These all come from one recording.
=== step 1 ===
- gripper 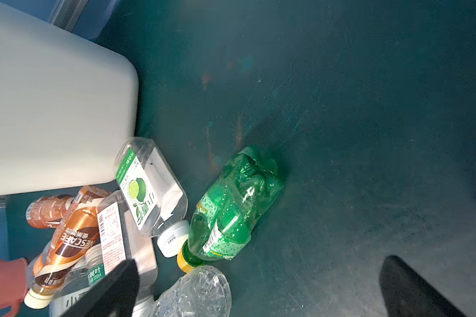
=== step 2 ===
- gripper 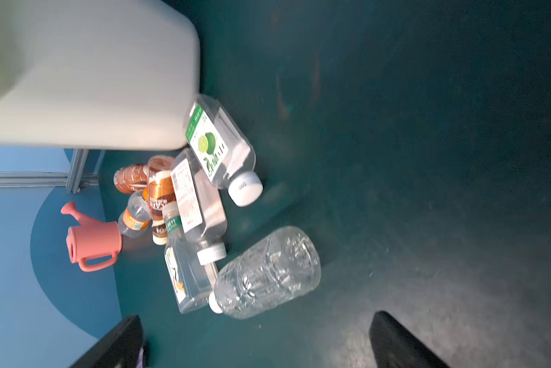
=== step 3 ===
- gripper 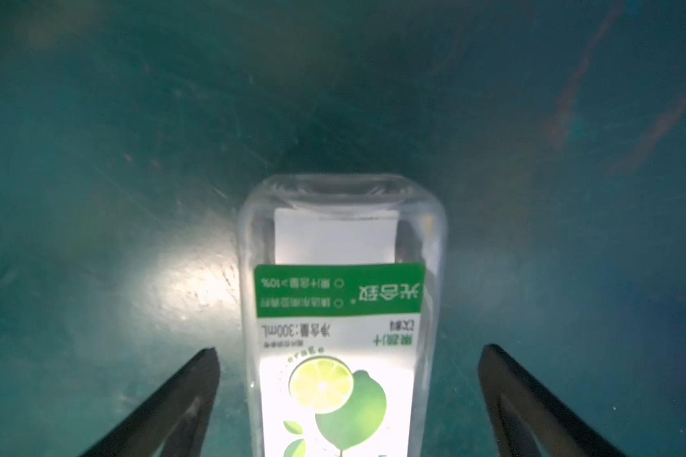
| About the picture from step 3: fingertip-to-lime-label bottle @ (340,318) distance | 1.8 centimeters |
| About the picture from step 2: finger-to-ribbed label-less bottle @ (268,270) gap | 12.2 centimeters |
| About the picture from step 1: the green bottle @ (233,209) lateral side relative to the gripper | Left |
